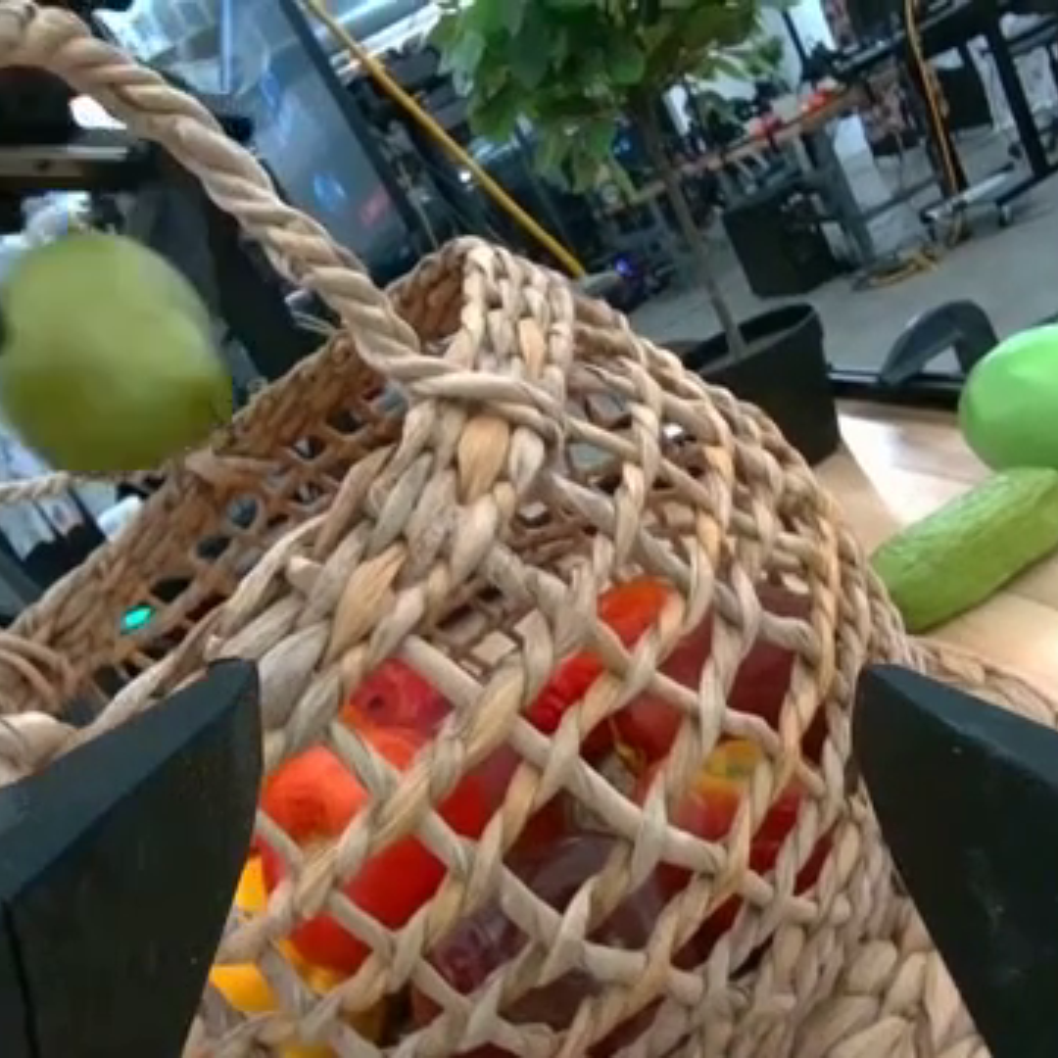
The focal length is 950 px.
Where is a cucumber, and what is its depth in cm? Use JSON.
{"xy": [950, 559], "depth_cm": 43.6}
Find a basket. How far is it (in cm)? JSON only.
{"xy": [486, 465], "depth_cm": 19.1}
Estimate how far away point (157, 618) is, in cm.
42.1
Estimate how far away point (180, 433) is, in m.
0.301
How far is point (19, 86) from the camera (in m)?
0.326
